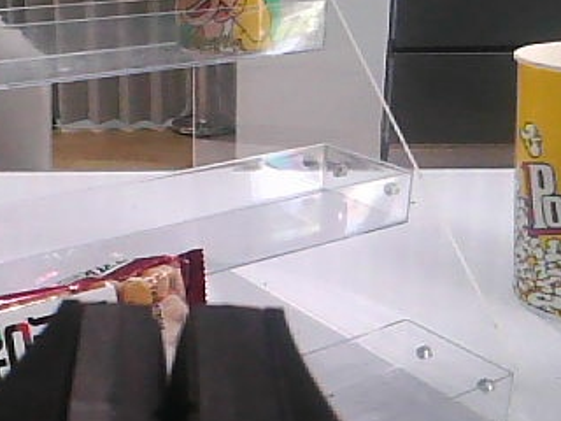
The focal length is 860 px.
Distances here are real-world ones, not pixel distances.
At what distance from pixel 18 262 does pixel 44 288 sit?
27 mm

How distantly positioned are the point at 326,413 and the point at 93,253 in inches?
12.03

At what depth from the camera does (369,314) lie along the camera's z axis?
0.63 metres

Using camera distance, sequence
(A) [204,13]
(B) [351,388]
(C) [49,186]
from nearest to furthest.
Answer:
1. (A) [204,13]
2. (B) [351,388]
3. (C) [49,186]

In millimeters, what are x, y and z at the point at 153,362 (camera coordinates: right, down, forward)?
(-15, 18, 104)

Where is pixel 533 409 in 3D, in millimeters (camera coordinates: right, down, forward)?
(142, 112, 520)

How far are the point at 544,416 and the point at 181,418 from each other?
461 mm

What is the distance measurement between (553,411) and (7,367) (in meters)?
0.33

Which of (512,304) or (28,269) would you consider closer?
(28,269)

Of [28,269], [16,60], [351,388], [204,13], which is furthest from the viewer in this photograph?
[351,388]

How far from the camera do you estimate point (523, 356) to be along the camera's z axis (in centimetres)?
57.7

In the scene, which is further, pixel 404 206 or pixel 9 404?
pixel 404 206

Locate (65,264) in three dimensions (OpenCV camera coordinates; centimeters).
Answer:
(-9.6, 2.4, 37.7)

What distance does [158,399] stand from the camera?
0.10m

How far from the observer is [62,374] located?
0.10m

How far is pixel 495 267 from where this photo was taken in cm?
71.4

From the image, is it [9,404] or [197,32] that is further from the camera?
[197,32]

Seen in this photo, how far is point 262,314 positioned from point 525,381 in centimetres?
46.6

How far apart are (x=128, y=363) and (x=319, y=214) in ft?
1.26

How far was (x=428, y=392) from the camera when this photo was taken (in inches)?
20.92

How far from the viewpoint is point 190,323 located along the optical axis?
11.0 cm

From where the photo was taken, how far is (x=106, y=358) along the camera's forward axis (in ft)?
0.33

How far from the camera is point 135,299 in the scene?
0.37 metres
